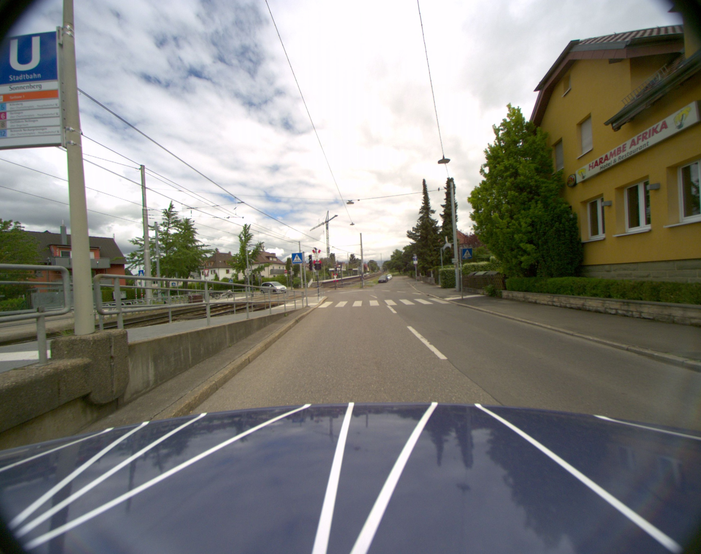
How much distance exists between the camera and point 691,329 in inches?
220

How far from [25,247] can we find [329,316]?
90.8 ft

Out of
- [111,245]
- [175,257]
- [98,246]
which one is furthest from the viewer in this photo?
[111,245]

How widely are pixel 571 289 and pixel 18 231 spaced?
3940cm

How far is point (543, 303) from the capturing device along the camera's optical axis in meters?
10.2

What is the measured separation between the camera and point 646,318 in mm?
6487

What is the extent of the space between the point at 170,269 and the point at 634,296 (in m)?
43.0

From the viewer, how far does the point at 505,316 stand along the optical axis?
921cm

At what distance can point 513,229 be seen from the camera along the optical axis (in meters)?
11.1

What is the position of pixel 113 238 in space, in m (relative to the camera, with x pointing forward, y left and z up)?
(38.20, 36.92, 6.30)

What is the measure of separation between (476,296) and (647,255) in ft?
26.8

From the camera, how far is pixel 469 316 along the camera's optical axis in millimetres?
9804

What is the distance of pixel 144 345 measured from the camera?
12.8 ft

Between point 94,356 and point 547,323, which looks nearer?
point 94,356

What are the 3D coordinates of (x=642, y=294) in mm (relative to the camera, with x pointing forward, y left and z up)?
(6957, -8204, -412)

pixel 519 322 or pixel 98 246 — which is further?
pixel 98 246

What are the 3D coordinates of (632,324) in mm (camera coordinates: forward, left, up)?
(6751, -7697, -1215)

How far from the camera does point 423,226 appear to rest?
37.4 meters

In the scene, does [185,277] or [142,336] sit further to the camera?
[185,277]

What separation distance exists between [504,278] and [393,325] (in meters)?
8.23

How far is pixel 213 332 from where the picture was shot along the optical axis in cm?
521

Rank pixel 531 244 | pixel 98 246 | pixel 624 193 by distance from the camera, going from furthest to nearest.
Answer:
pixel 98 246
pixel 531 244
pixel 624 193

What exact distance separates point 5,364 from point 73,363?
1832 millimetres
